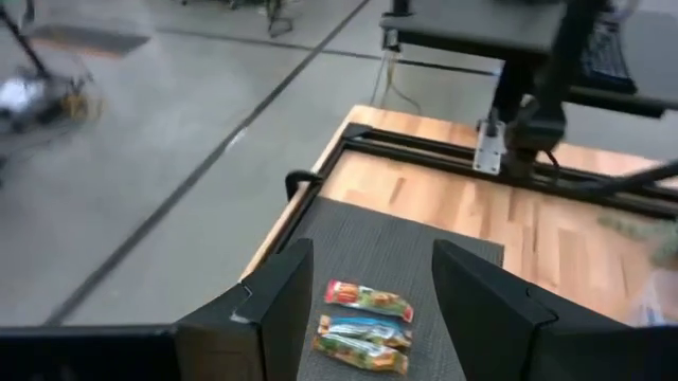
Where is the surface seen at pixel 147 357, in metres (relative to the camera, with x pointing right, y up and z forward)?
(-0.020, -0.017, 0.035)

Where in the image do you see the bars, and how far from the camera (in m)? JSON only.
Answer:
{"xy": [366, 328], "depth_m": 0.486}

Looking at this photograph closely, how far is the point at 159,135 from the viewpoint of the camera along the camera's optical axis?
2.326 meters

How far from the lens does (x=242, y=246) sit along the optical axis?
5.422ft

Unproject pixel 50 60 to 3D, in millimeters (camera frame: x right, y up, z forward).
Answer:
(-2676, 1221, 3113)

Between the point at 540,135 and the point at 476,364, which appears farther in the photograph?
the point at 540,135

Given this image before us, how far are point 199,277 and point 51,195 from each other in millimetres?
1198

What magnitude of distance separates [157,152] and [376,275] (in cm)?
209.4

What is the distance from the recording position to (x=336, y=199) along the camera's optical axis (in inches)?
26.99

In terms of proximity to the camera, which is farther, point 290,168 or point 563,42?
point 290,168

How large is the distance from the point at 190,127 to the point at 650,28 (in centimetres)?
239.9

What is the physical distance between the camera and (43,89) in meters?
2.537

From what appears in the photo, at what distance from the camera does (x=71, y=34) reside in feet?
11.858

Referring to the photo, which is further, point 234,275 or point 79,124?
point 79,124

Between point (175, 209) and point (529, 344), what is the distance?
2020 millimetres

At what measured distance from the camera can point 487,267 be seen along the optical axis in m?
0.084

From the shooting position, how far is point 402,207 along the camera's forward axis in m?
0.663

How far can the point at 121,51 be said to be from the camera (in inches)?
129.53
